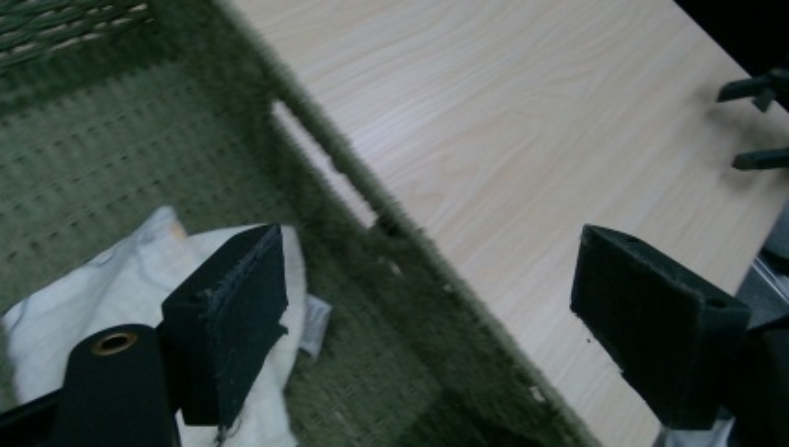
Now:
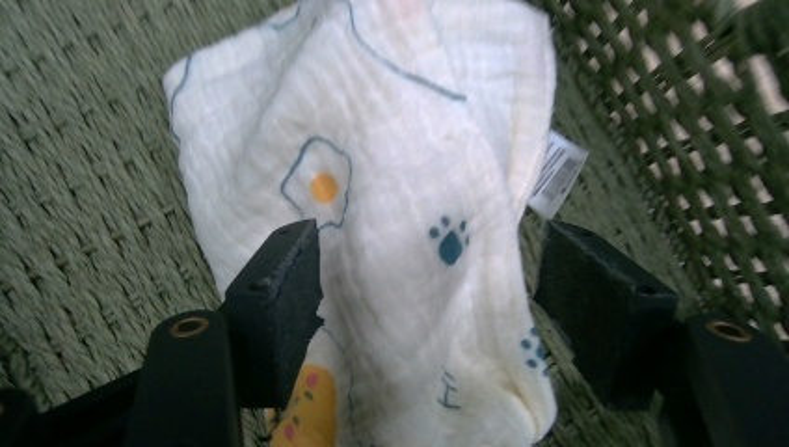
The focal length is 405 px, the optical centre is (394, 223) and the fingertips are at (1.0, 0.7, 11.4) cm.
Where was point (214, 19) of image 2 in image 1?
[53, 262]
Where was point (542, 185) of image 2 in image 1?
[312, 334]
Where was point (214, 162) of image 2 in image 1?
[44, 377]
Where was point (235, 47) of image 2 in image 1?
[65, 284]
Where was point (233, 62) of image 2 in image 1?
[62, 296]
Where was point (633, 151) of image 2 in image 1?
[377, 297]
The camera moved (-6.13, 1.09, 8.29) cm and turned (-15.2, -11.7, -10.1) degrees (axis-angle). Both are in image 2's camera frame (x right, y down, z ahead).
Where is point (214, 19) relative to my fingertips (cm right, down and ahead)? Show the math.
In image 1: (53, 262)
Lens distortion: small
Without the rotation = (53, 262) rotated by (15.2, 11.7, 10.1) degrees = (176, 108)
Parallax in y = 108 − 19 = 89 px
Pixels from centre = 108 − 223 = -115 px
Depth = (focal length × move down − pixels from centre × move ahead) / parallax = (405 × 1.09 − (-115) × 8.29) / 89 = (441.45 − (-953.35)) / 89 = 1394.8 / 89 = 15.7 cm
Right of the camera = (x − centre x) × depth / focal length = (214 − 394) × 15.7 / 405 = -7.0 cm
Down from the camera = (y − centre y) × depth / focal length = (19 − 223) × 15.7 / 405 = -7.9 cm
Offset = (right, down, depth) − fingertips = (-7.0, -7.9, 15.7) − (1.0, 0.7, 11.4) = (-8.0, -8.6, 4.3) cm
Between the fingers? no
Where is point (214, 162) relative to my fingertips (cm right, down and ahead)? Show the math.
In image 1: (44, 377)
Lens distortion: too large to triangulate
Depth by eye ≈ 12.3 cm
Right of the camera = (x − centre x) × depth / focal length = (214 − 394) × 12.3 / 405 = -5.5 cm
Down from the camera = (y − centre y) × depth / focal length = (162 − 223) × 12.3 / 405 = -1.9 cm
Offset = (right, down, depth) − fingertips = (-5.5, -1.9, 12.3) − (1.0, 0.7, 11.4) = (-6.5, -2.6, 0.9) cm
Between the fingers? no
